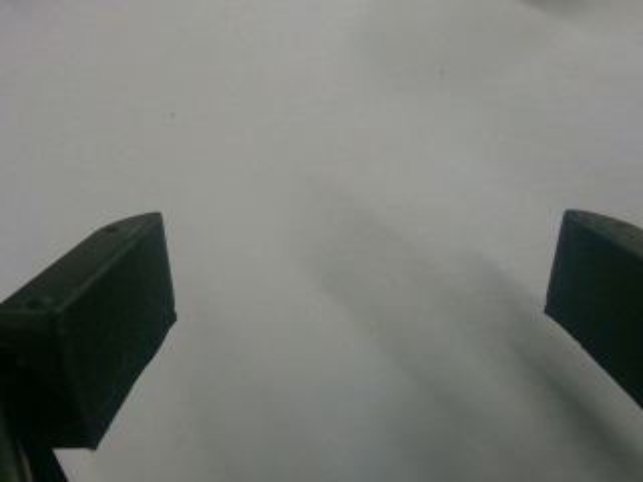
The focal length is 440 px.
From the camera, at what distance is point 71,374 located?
63 millimetres

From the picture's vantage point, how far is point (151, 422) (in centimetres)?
13.7

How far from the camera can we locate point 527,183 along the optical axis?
0.128 meters

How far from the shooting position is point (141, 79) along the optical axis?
0.203 meters

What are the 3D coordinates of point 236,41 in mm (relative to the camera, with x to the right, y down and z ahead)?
(-37, -88, 192)

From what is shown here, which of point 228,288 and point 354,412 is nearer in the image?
point 354,412

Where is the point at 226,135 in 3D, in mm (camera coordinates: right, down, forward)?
(-38, -42, 173)

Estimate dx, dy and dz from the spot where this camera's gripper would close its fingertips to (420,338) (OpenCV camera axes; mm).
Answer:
(17, 21, 9)

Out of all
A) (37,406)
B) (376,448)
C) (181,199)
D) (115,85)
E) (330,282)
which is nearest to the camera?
(37,406)

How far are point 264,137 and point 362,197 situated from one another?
49 millimetres

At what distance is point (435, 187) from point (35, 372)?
0.369 feet

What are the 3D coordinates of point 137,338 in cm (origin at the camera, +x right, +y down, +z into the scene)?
(-3.3, 1.8, 8.0)

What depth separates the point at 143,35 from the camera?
0.707ft

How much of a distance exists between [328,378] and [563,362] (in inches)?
2.43

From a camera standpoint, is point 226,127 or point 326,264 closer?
point 326,264

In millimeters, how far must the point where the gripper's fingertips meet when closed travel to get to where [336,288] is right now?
25

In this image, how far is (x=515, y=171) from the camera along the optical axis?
13.0 centimetres

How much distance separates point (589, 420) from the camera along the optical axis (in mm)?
102

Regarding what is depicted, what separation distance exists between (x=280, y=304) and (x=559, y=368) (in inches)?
3.14

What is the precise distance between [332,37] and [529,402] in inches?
5.80

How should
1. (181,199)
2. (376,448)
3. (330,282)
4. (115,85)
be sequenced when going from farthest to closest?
(115,85) → (181,199) → (330,282) → (376,448)

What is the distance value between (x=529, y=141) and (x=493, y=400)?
0.254 feet

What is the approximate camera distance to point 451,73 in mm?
150

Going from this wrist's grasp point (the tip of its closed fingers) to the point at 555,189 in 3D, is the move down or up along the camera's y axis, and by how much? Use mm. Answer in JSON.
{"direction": "up", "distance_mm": 21}

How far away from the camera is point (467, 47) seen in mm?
153

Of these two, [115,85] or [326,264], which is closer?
[326,264]

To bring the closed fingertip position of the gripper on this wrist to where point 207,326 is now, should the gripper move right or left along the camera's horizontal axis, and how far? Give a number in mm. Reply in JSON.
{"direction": "left", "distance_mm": 48}
